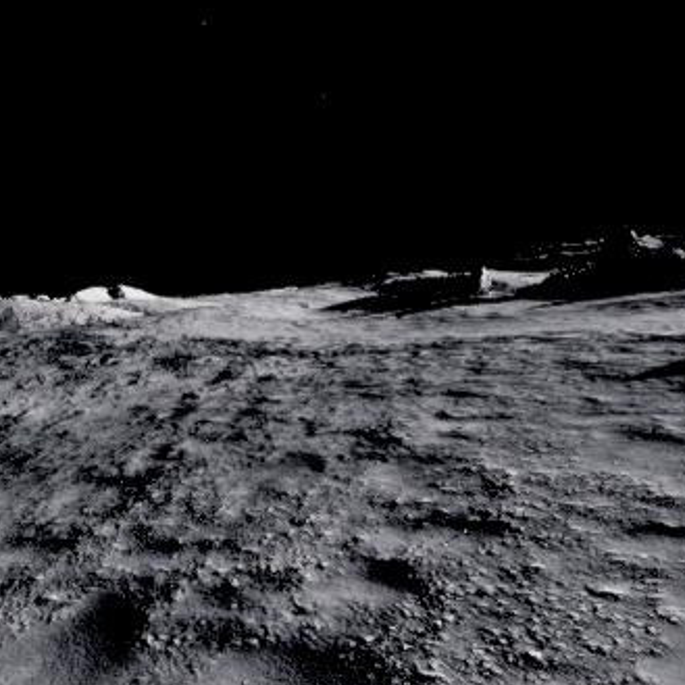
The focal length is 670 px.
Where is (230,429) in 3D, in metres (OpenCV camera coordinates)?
(-1.90, 1.52, 11.34)

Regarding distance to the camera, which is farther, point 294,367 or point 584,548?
point 294,367

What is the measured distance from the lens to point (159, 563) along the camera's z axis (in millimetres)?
5632

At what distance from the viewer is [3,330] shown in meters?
51.8

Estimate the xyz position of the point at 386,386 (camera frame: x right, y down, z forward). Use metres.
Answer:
(0.91, 0.94, 13.65)

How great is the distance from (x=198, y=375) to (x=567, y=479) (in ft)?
52.4

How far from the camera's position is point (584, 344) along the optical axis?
1645 cm

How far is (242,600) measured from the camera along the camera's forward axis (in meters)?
4.68

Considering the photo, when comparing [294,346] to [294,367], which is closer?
[294,367]

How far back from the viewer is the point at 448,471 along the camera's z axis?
23.3 ft

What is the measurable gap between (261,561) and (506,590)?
201 cm

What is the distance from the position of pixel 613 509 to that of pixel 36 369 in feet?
82.3

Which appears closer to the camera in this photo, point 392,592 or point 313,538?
point 392,592

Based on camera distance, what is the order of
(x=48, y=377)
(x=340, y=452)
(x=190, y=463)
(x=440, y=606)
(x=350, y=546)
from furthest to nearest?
(x=48, y=377) → (x=190, y=463) → (x=340, y=452) → (x=350, y=546) → (x=440, y=606)

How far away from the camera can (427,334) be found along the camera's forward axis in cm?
2880

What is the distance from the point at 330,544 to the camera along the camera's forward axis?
18.0 ft

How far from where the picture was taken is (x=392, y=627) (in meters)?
3.98

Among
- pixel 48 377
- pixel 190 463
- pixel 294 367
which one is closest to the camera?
pixel 190 463

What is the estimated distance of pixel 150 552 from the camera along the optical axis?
19.4 feet

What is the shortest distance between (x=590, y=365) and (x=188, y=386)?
34.9 feet

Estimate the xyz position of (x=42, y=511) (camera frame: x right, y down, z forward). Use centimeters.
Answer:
(-354, 202, 791)

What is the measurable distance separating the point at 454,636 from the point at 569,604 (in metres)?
0.75

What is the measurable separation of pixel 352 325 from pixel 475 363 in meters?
22.2
